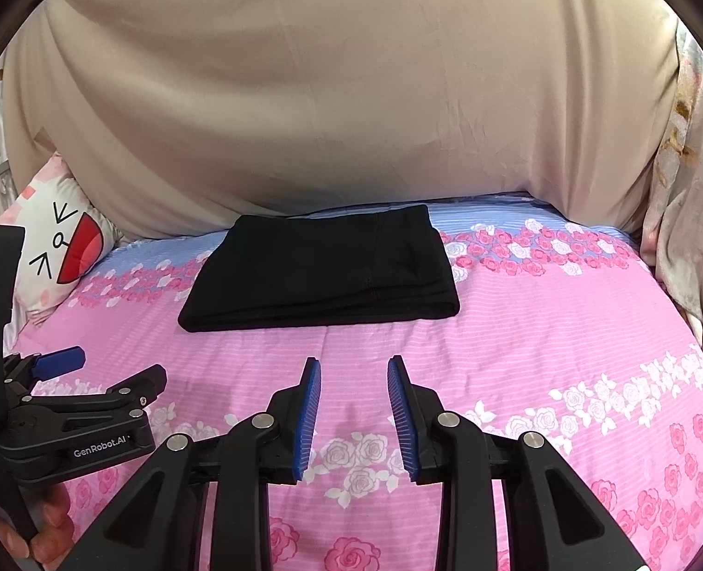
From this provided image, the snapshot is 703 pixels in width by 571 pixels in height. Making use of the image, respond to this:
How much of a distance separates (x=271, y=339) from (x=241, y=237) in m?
0.189

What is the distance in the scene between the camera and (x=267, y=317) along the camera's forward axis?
29.9cm

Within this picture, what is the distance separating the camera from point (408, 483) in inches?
6.55

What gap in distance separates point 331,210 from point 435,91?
0.280 meters

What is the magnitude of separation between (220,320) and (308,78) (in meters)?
0.314

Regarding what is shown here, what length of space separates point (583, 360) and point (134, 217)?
82.9 cm

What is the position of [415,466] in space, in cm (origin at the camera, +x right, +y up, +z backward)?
(1.7, -4.9, -6.5)

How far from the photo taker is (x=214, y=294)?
0.318m

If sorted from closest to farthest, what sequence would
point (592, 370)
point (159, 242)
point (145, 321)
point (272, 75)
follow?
point (592, 370)
point (272, 75)
point (145, 321)
point (159, 242)

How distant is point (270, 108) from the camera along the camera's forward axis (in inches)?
12.34

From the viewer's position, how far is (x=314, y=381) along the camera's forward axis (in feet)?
0.353

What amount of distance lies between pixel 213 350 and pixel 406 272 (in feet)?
0.752

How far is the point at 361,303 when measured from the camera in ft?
0.951

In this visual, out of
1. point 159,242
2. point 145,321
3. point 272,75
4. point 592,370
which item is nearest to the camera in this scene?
point 592,370

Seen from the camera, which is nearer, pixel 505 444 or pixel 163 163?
pixel 505 444

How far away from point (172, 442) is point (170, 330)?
1.070ft

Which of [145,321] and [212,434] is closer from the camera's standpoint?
[212,434]

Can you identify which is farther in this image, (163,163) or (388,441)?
(163,163)

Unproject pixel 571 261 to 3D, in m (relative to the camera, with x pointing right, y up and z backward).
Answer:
(0.342, 0.041, -0.348)

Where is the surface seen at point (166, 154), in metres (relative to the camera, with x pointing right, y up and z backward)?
(-0.310, 0.223, -0.370)

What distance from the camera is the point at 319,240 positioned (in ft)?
1.205

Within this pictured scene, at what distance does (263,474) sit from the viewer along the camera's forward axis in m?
0.063

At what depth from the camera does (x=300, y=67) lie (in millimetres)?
274
